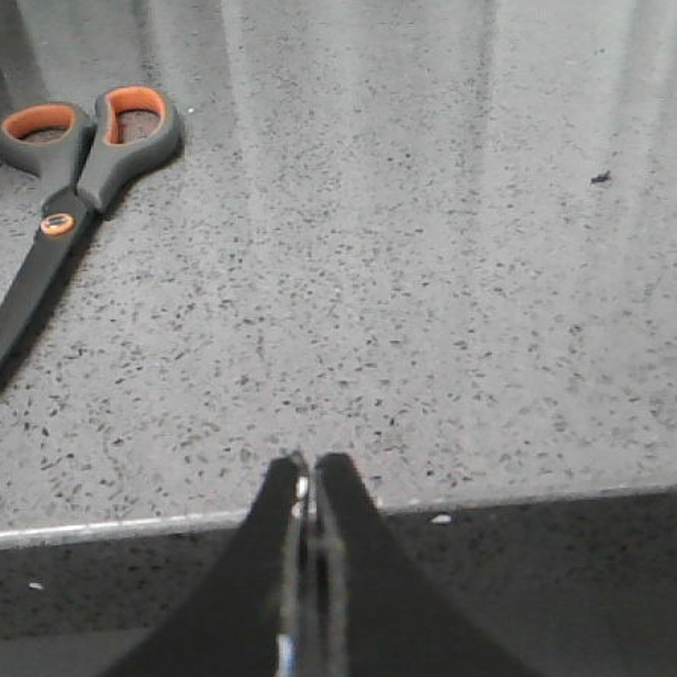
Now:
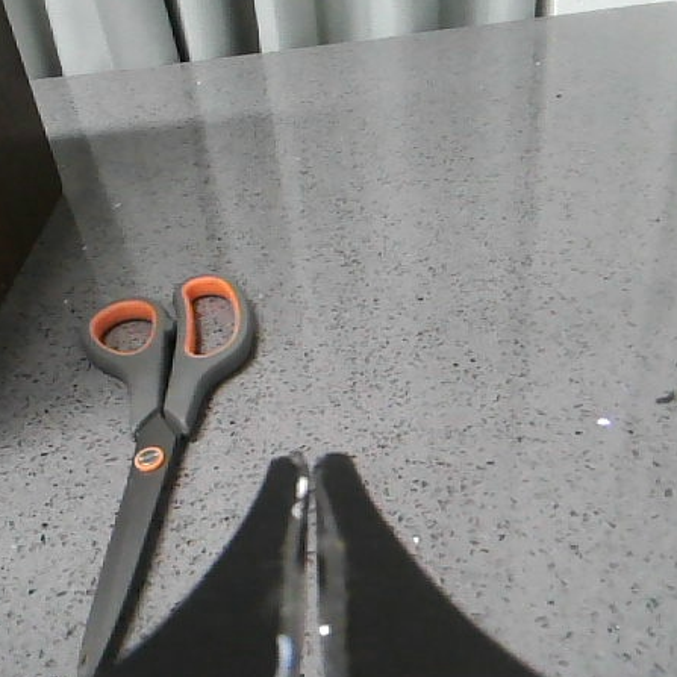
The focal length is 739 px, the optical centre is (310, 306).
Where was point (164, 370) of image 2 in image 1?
[80, 158]
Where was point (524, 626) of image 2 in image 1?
[442, 349]
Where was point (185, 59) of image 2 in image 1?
out of view
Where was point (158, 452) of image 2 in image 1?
[66, 217]
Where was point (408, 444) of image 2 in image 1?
[335, 218]
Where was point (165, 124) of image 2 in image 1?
out of view
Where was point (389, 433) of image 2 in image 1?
[317, 211]
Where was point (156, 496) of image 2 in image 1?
[62, 255]
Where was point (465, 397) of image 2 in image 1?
[397, 183]
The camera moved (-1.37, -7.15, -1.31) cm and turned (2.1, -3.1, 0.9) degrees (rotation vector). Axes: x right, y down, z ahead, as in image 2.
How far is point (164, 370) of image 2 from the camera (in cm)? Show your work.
Same point in image 1: (80, 158)
Lens distortion: small
With the camera's turn undone = (80, 158) rotated by (-2.1, 3.1, -0.9) degrees = (122, 191)
Disparity in y = 191 - 370 = -179 px
Pixels from centre = 191 - 306 = -115 px
Depth = (focal length · move down - pixels from centre · move ahead) / disparity = (739 · (-7.15) - (-115) · (-1.31)) / (-179) = (-5283.85 - 150.65) / (-179) = -5434.5 / (-179) = 30.4 cm
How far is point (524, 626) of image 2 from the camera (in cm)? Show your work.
Same point in image 1: (442, 349)
Lens distortion: small
With the camera's turn undone = (442, 349) rotated by (-2.1, 3.1, -0.9) degrees = (485, 374)
Disparity in y = 374 - 626 = -252 px
Pixels from centre = 374 - 306 = 68 px
Depth = (focal length · move down - pixels from centre · move ahead) / disparity = (739 · (-7.15) - 68 · (-1.31)) / (-252) = (-5283.85 - (-89.08)) / (-252) = -5194.77 / (-252) = 20.6 cm
